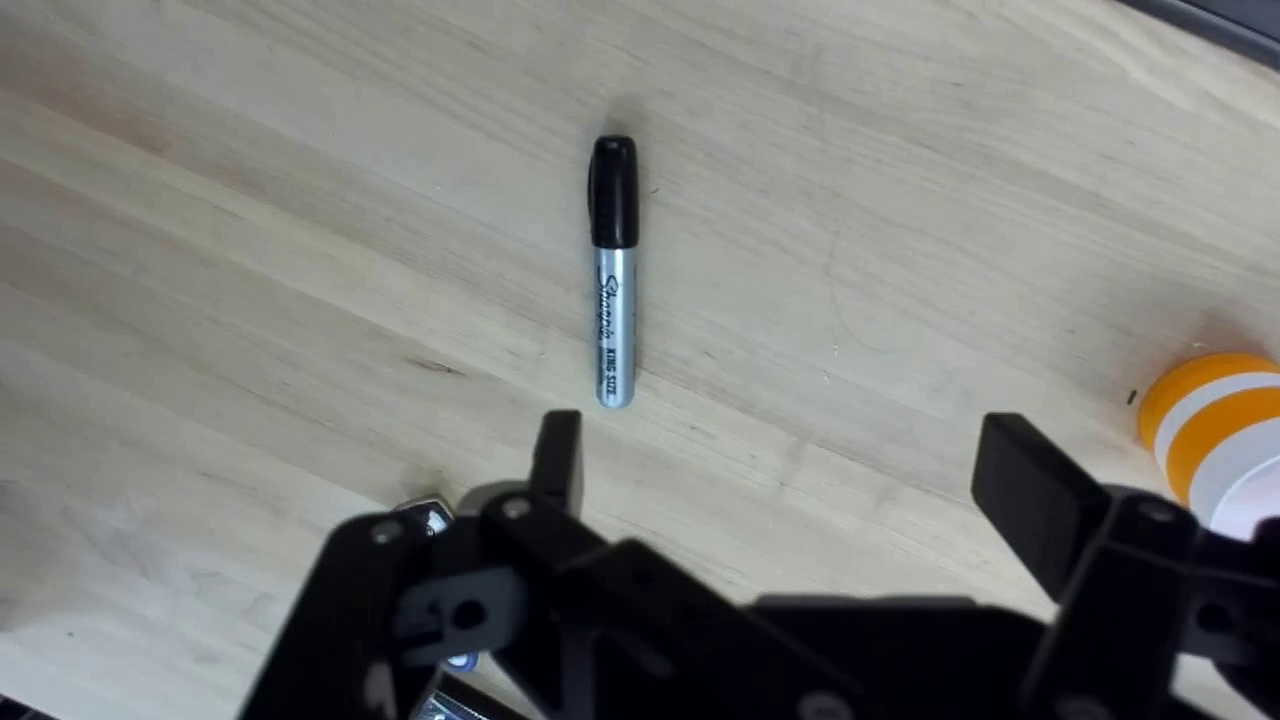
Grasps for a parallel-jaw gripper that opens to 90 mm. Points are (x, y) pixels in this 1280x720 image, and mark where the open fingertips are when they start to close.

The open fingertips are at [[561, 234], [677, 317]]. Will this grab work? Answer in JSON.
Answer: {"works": true}

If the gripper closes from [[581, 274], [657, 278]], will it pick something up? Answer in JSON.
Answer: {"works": true}

